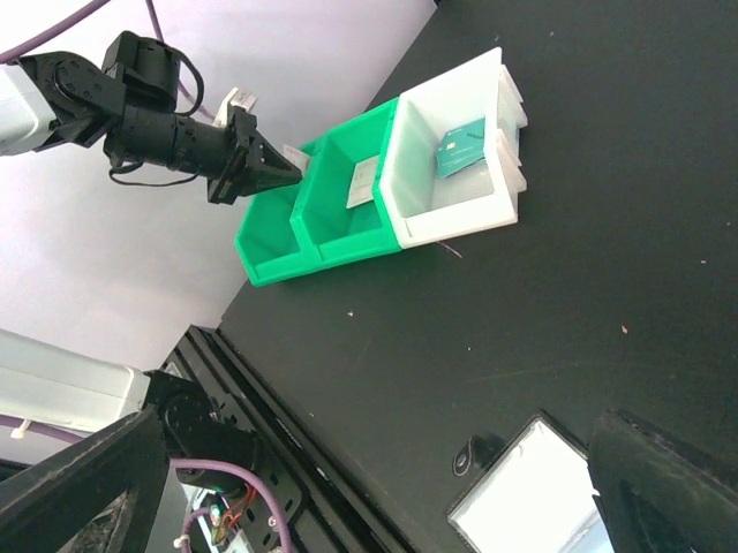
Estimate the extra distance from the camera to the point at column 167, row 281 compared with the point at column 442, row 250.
21.5 cm
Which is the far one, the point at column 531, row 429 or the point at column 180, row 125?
the point at column 180, row 125
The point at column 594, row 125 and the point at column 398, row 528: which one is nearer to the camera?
the point at column 398, row 528
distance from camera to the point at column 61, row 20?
47.6 cm
